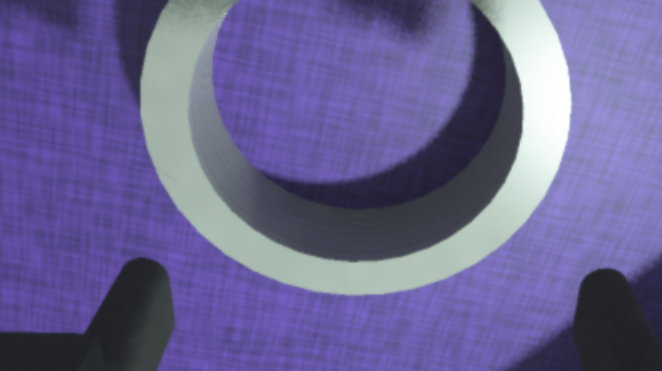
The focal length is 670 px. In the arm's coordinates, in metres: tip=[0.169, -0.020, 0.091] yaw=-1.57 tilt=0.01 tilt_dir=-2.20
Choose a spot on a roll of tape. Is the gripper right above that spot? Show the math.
Roll of tape: at (314, 229)
Spot straight below the gripper: (376, 121)
Gap right in the image ≈ -0.016 m
Gap up in the image ≈ -0.026 m
Image right, in the arm's axes = (cos(yaw), sin(yaw)) = (cos(-1.57), sin(-1.57)) = (0.001, -1.000)
Image up, in the arm's axes = (-sin(yaw), cos(yaw)) = (1.000, 0.001)
Move = gap right · image right + gap up · image up = -0.016 · (0.001, -1.000) + (-0.026) · (1.000, 0.001) = (-0.026, 0.016) m
Goal = tip + move = (0.169, -0.020) + (-0.026, 0.016) = (0.143, -0.004) m
Length of the move = √((-0.026)² + 0.016²) = 0.031 m
Lined up (within 0.02 m)? 0.031 ≥ 0.02, so no
